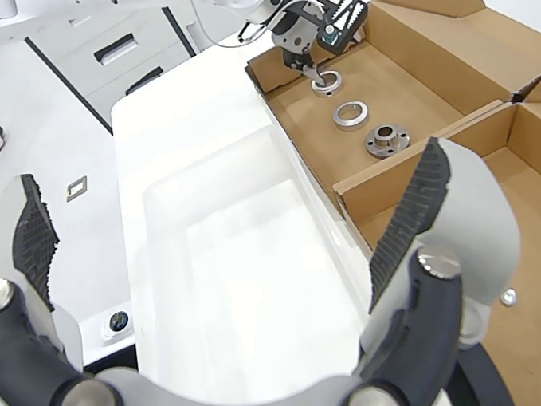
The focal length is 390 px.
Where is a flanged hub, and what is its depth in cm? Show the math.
Position in the image: (384, 139)
Opposite edges: (366, 150), (404, 131)
Size in the image = sqrt((404 - 366)^2 + (150 - 131)^2) = 42 px
Actual size ≈ 5.6 cm
Distance = focal length * actual size / size in the image = 390 * 5.6 / 42 = 52.0 cm
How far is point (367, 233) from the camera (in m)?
0.44
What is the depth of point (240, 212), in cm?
53.3
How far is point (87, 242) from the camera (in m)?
1.59
